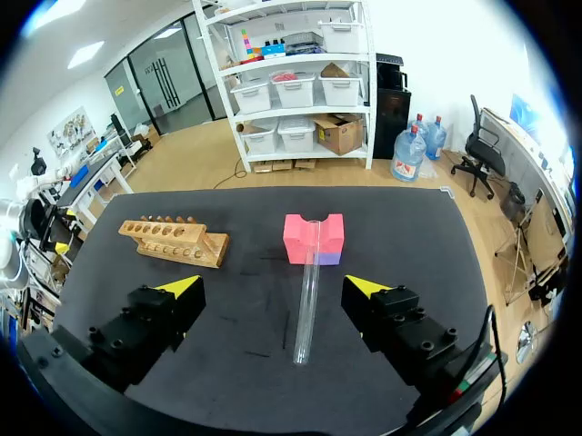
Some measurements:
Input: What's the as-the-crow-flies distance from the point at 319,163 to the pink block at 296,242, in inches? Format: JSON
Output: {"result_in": 63.0}
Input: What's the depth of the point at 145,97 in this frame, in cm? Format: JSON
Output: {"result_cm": 281.9}
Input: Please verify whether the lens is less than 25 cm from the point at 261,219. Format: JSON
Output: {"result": false}
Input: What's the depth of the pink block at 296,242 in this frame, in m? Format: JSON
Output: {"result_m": 0.254}
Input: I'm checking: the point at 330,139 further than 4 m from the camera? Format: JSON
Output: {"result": false}
